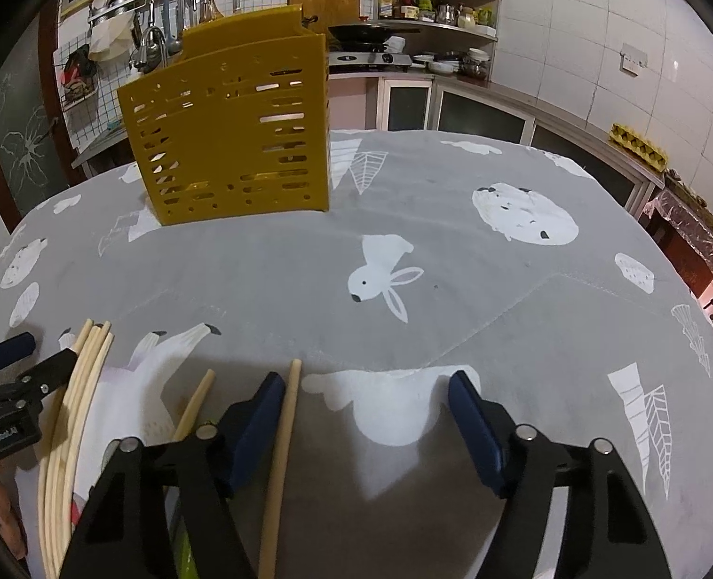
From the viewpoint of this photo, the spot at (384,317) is 146 mm away.
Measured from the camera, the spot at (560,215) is 224 mm away.
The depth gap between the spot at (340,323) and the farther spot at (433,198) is 78 mm.
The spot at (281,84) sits 141 mm from the camera.
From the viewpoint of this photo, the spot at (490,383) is 120 mm away.
